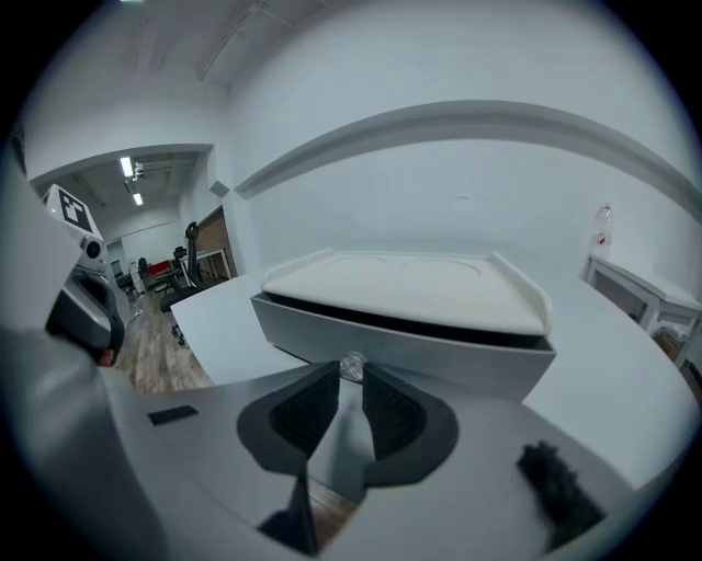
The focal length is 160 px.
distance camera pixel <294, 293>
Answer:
I'd estimate 13.6 cm.
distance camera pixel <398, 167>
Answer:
I'd estimate 86.6 cm.
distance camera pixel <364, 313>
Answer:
I'd estimate 11.7 cm.
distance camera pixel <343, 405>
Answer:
I'd estimate 10.7 cm.
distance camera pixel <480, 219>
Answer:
I'd estimate 74.4 cm.
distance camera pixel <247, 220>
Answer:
I'd estimate 179.3 cm.
